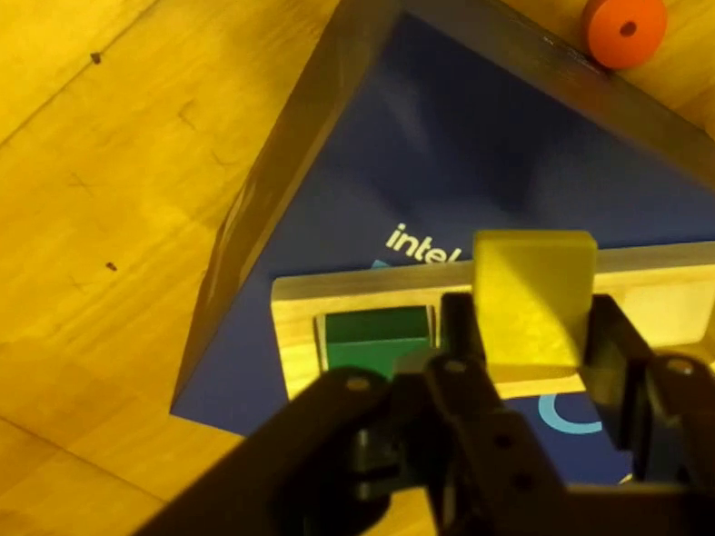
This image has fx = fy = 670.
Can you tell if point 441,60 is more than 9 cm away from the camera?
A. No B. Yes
B.
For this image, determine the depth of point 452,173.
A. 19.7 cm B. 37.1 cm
A.
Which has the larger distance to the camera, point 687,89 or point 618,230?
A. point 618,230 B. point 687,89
B.
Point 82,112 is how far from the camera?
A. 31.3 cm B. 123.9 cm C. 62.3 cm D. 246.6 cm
A.
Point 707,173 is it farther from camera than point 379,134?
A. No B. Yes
B.
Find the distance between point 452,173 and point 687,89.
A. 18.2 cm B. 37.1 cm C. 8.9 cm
A.
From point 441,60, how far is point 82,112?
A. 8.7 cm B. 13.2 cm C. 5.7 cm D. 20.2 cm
D.
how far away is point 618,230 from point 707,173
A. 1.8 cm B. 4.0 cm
B.
